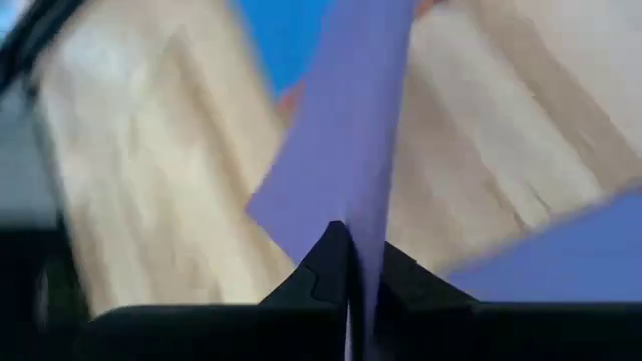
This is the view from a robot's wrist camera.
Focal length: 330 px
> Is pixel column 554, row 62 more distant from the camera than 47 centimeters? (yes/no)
no
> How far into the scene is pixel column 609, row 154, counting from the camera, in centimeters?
24 centimeters
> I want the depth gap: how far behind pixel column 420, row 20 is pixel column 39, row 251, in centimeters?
15 centimeters
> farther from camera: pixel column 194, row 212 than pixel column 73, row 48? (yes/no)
no
